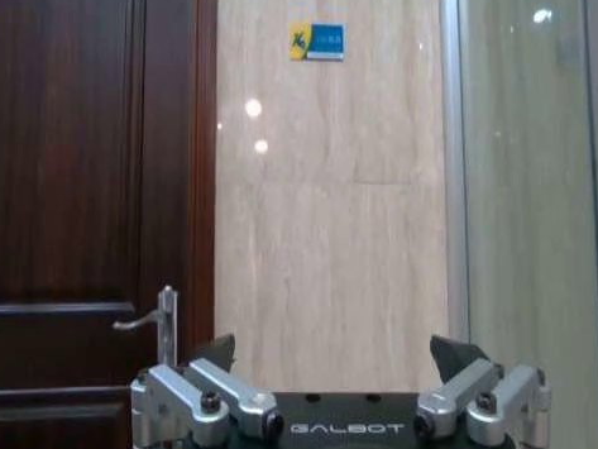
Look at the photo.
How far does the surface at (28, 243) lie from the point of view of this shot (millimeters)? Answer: 940 millimeters
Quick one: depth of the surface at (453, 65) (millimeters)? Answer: 888 millimeters
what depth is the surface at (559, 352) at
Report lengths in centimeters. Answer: 57.3 centimeters
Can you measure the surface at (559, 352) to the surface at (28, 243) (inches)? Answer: 41.1 inches
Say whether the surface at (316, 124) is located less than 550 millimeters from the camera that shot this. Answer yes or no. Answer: no
